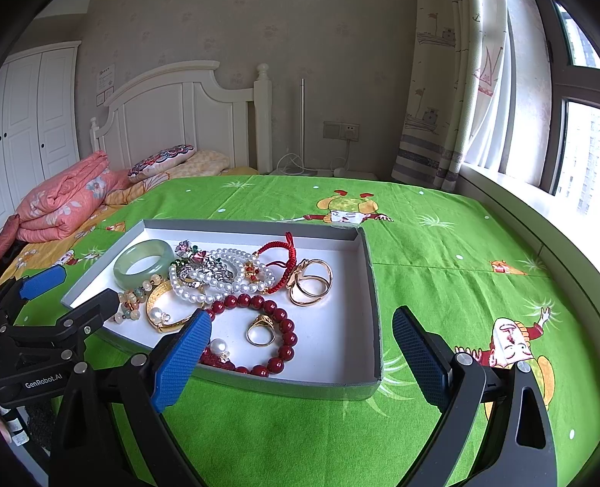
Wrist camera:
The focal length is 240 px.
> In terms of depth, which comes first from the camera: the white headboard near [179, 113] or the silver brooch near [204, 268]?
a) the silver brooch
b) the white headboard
a
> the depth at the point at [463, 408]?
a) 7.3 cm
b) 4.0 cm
b
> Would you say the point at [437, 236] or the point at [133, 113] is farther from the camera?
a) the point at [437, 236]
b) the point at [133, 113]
b
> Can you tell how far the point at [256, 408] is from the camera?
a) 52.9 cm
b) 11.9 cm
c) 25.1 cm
b
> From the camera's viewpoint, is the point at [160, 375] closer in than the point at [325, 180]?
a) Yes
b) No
a
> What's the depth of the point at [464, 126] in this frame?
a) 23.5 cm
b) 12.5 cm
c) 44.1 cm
c
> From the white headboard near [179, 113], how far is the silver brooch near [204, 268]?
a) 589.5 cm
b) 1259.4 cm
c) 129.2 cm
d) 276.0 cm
c
